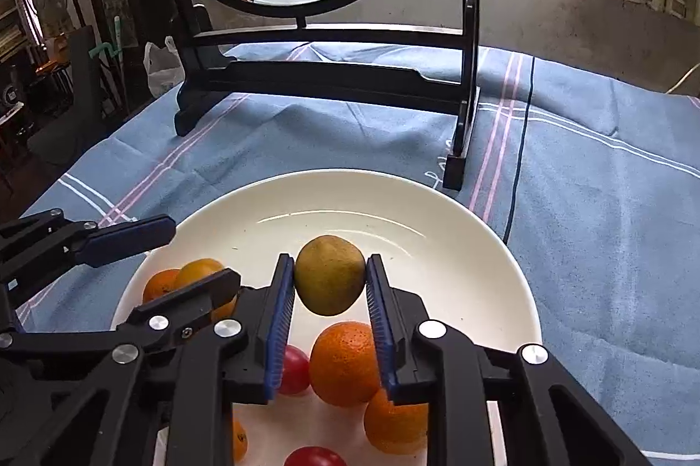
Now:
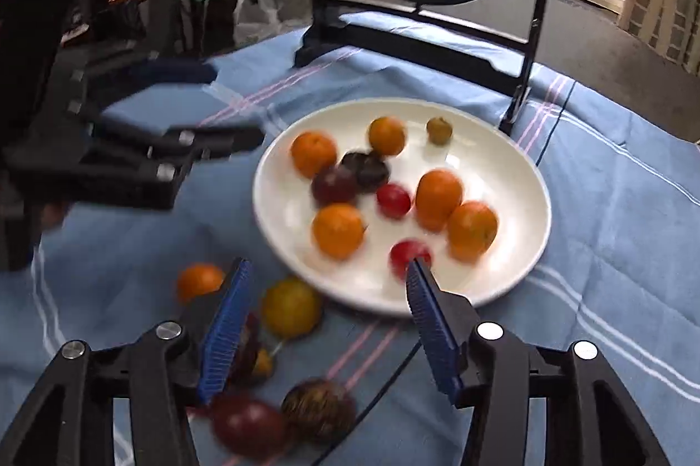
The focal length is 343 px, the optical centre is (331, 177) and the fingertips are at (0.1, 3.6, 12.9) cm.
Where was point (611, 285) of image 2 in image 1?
[636, 382]
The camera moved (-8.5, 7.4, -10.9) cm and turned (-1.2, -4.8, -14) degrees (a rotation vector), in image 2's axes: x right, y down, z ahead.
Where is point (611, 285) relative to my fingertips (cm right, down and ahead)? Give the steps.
In image 1: (636, 382)
Lens distortion: too large to triangulate
Estimated depth ~ 21.6 cm
Right of the camera ~ 24.8 cm
Down from the camera ~ 9.6 cm
Offset = (right, down, depth) - fingertips = (24.8, 9.6, 21.6) - (0.1, 3.6, 12.9) = (24.7, 6.0, 8.7) cm
Between the fingers? no
